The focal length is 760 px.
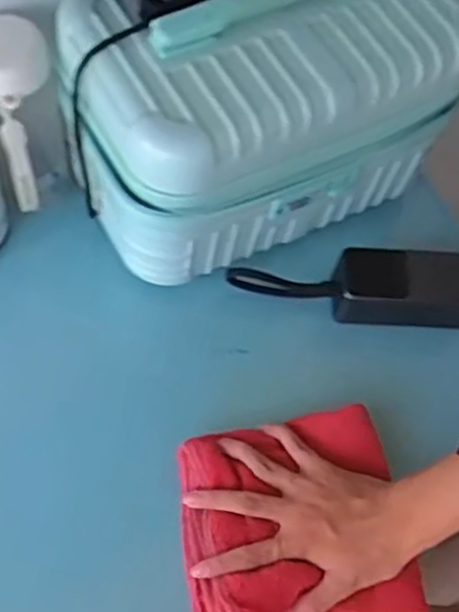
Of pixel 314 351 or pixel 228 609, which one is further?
pixel 314 351

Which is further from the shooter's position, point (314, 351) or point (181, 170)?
point (314, 351)

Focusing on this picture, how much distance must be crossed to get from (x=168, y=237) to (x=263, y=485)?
209 millimetres

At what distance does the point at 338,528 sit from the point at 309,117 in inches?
11.94

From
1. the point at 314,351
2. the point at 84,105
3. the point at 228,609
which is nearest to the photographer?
the point at 228,609

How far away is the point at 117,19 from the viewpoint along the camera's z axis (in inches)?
23.04

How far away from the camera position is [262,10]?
1.899ft

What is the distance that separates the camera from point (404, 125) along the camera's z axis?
0.619 m

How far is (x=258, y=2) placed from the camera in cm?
57.6

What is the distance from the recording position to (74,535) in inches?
47.92

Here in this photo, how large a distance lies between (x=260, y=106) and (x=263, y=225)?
0.114 metres

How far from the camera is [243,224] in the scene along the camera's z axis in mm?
629

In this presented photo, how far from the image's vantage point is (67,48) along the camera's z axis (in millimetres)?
593

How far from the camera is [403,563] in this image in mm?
545

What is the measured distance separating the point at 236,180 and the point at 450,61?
0.622 feet

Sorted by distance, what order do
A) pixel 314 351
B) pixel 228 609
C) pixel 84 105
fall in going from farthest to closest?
pixel 314 351, pixel 84 105, pixel 228 609

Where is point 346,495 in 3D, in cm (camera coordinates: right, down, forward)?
(8.7, 14.3, 56.6)

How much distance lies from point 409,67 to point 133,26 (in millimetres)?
209

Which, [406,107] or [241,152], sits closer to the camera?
[241,152]

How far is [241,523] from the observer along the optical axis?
57.5 centimetres

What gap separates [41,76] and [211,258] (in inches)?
7.85

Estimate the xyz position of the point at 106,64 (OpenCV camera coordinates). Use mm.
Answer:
(-90, -175, 562)

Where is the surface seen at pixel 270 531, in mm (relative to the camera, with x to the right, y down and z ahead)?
(31, 173, 573)
